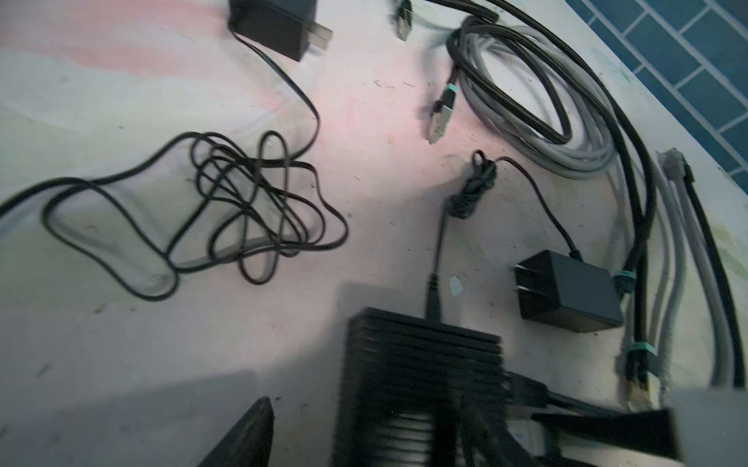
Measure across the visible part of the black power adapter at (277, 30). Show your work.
Real span ≈ 6.8 cm
Edge pixels: (231, 30), (330, 30)
Span in pixels = 330 - 231 = 99 px
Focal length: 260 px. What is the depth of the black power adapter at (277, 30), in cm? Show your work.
Distance = focal length × real span / span in pixels = 260 × 6.8 / 99 = 17.9 cm
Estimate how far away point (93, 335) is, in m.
0.098
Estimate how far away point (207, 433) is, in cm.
9.7
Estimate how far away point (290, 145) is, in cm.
16.0
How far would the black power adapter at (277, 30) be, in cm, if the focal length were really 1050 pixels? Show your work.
Distance = focal length × real span / span in pixels = 1050 × 6.8 / 99 = 72.1 cm
